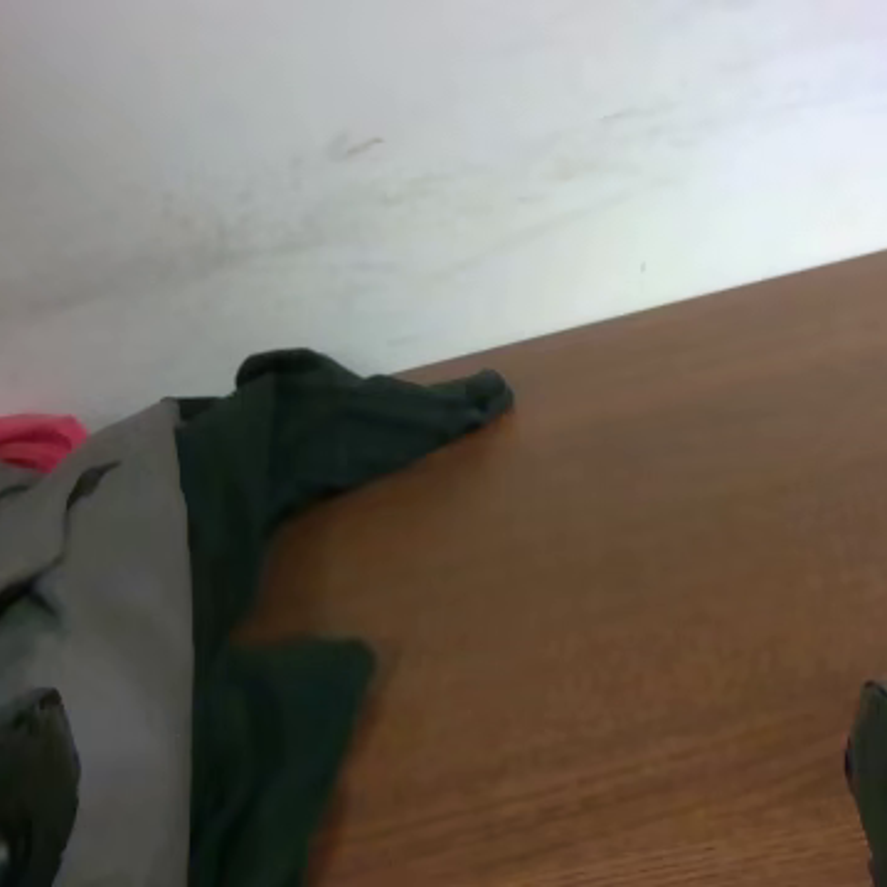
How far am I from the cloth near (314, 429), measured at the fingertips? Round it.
About 38 centimetres

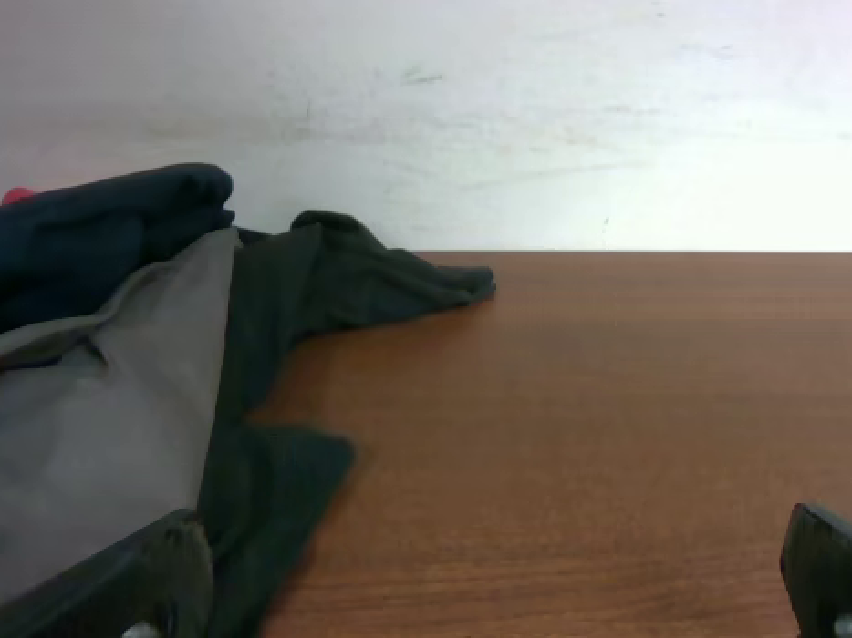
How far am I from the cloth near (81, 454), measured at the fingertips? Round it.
About 22 centimetres

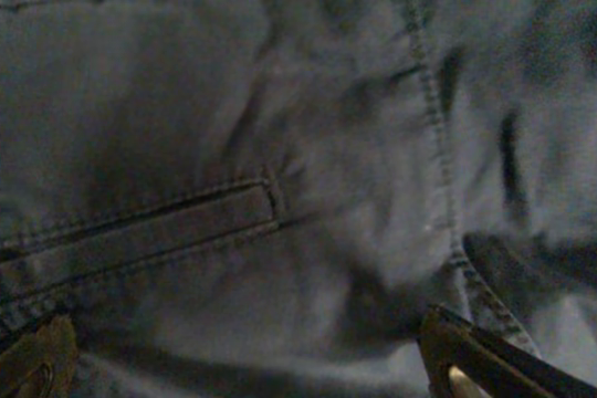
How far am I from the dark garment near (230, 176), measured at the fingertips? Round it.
About 4 centimetres

